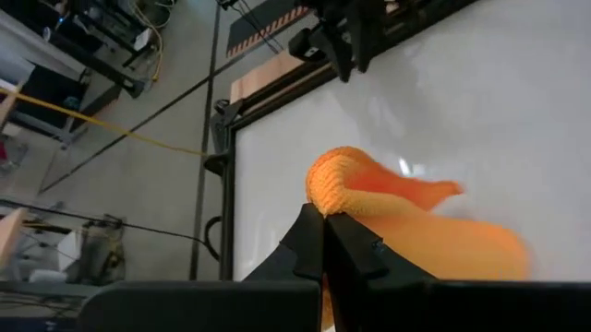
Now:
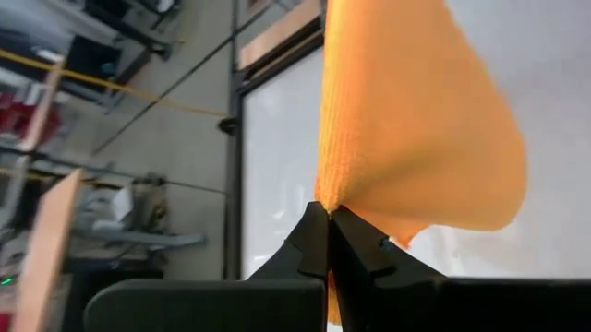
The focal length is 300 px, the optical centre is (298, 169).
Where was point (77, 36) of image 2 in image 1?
[38, 67]
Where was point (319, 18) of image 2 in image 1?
[324, 55]
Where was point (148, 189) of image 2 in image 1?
[102, 233]
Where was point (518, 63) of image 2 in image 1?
[570, 101]
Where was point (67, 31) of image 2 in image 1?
[27, 62]
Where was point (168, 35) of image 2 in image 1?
[141, 73]
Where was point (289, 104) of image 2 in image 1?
[292, 141]
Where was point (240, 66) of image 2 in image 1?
[231, 100]
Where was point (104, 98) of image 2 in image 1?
[63, 132]
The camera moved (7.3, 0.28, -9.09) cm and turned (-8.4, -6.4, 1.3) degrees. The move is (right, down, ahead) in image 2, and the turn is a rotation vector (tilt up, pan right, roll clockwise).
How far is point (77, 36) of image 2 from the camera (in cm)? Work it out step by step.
Same point in image 1: (38, 67)
Lens distortion: small
With the camera's turn undone = (38, 67) rotated by (8.4, 6.4, -1.3) degrees = (76, 32)
Shift in y = 32 - 36 = -4 px, too small to triangulate
Depth by eye ≈ 432.8 cm
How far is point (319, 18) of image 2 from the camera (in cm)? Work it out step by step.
Same point in image 1: (324, 55)
Lens distortion: small
With the camera's turn undone = (324, 55) rotated by (8.4, 6.4, -1.3) degrees = (358, -2)
Shift in x = 358 - 319 = 39 px
Pixels from centre = 358 - 298 = 60 px
Depth = (focal length · move right - pixels from centre · move ahead) / shift = (300 · 7.3 - 60 · (-9.09)) / 39 = (2190 - (-545.4)) / 39 = 2735.4 / 39 = 70.1 cm
